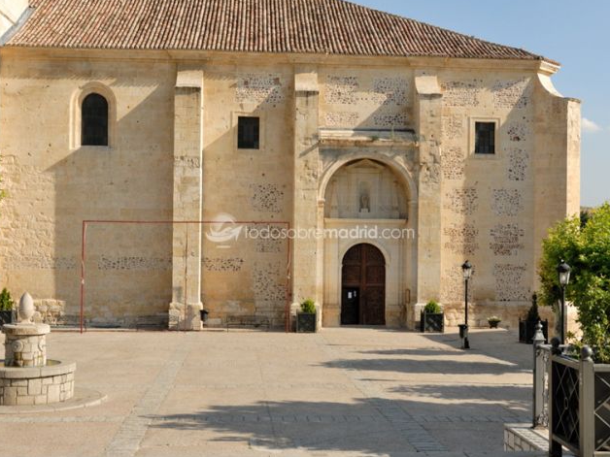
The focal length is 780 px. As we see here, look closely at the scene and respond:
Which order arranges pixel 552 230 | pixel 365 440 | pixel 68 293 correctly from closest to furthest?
pixel 365 440
pixel 552 230
pixel 68 293

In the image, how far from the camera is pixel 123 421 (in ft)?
37.1

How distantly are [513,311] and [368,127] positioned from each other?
8232 millimetres

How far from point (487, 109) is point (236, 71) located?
352 inches

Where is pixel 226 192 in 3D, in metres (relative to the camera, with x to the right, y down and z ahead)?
(-2.68, -1.24, 26.65)

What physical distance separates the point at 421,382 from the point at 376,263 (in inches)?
474

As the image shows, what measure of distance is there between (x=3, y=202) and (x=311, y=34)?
12.0 meters

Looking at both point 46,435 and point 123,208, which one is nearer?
point 46,435

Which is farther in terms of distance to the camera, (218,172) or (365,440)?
(218,172)

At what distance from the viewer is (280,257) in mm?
26613

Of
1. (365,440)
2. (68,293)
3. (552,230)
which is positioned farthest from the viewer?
(68,293)

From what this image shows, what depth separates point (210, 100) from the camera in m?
26.7

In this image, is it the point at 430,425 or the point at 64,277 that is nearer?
the point at 430,425

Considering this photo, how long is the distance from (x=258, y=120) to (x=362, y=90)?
3.79 m

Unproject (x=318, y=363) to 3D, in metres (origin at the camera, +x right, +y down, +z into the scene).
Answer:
(0.31, 3.15, 18.23)

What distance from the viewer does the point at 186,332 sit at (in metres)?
25.2

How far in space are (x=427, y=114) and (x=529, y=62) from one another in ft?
14.2

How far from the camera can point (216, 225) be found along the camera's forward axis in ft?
87.2

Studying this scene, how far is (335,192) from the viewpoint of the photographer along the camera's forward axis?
27135 mm

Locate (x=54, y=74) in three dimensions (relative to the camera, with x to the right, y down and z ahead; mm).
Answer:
(-8418, -5202, 26114)

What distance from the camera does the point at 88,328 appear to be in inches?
1019

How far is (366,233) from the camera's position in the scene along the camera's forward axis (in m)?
27.2

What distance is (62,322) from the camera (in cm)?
2603
